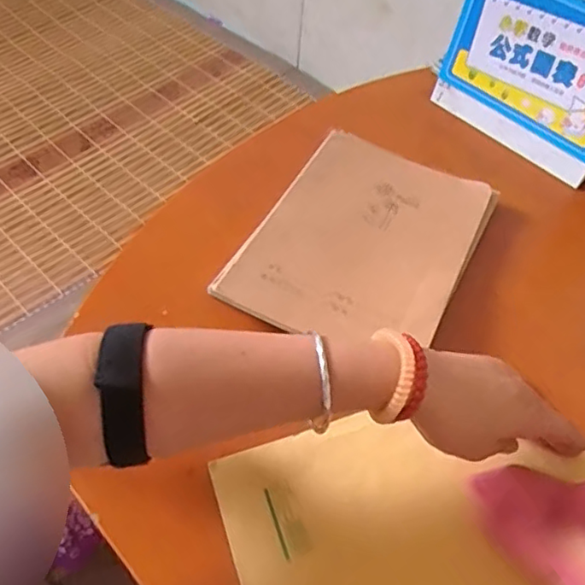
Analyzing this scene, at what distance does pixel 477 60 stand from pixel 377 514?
19.97 inches

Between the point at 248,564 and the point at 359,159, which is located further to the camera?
the point at 359,159

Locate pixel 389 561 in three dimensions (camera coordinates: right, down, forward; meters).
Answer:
(0.062, 0.173, 0.384)

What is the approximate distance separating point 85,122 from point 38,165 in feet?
0.432

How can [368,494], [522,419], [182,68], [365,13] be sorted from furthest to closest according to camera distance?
[182,68] → [365,13] → [368,494] → [522,419]

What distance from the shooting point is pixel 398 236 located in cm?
56.0

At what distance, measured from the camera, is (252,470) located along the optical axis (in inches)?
16.62

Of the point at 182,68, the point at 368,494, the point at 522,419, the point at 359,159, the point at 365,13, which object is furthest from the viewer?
the point at 182,68

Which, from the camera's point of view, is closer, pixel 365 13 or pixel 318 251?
pixel 318 251

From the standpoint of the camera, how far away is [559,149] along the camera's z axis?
63.2 centimetres

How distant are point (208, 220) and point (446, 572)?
37.6cm

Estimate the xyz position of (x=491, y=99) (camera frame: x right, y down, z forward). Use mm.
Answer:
(226, -220, 666)

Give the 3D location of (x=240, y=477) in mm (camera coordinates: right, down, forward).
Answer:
(-37, 130, 420)

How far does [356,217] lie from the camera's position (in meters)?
0.568

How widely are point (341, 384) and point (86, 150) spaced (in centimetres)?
88.3

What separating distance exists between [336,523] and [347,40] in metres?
0.962

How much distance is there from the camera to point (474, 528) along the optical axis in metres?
0.384

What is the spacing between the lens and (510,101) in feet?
2.160

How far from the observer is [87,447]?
32.1 centimetres

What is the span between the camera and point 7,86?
1.088m

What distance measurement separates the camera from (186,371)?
32.6cm

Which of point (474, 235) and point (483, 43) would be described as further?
point (483, 43)

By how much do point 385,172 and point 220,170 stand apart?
0.172 meters
